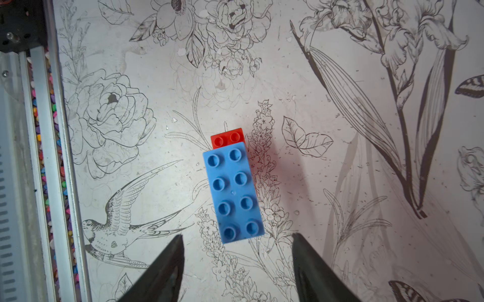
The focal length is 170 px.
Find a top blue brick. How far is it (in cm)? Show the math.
Pixel: (232, 189)
Opposite edges: (212, 197), (254, 187)
Size in pixels = sqrt((254 - 212)^2 + (197 - 187)^2) = 43 px
Physical size ≈ 3.1 cm
Depth = focal length * physical size / size in pixels = 170 * 3.1 / 43 = 12.3 cm
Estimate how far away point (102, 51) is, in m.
0.24
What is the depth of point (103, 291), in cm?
22.6
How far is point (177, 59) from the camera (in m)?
0.23
